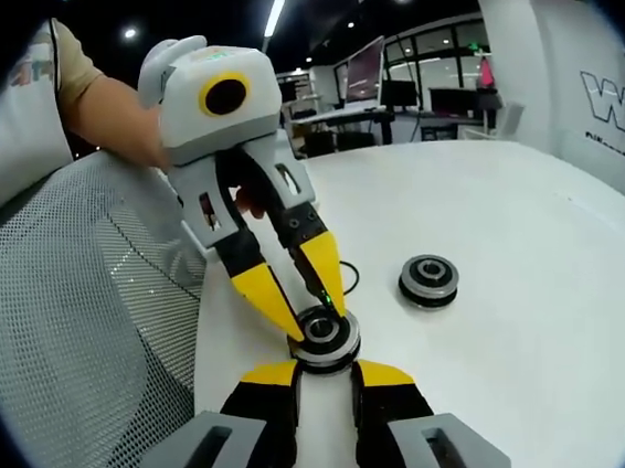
What's the 3D distance the spot at pixel 221,220 to the spot at pixel 299,361, in centimeters?
Answer: 8.8 centimetres
The spot at pixel 462,81 and the spot at pixel 299,361: which is further from the camera?
Answer: the spot at pixel 462,81
What's the range from the camera to the spot at pixel 254,257, in centimeters?
Answer: 11.7 centimetres
the spot at pixel 352,141 or the spot at pixel 353,294 nearer to camera
Answer: the spot at pixel 353,294
So how far away from us is the spot at pixel 221,220 in this picture, in centimeters?
Answer: 12.1 centimetres
Give an estimate of the distance between the spot at pixel 353,294 and the spot at pixel 462,81. Use centimeters.
Answer: 333.0 centimetres
What depth would a depth sensor at the camera report for the spot at pixel 311,244, in centimeters?
Answer: 12.7 centimetres
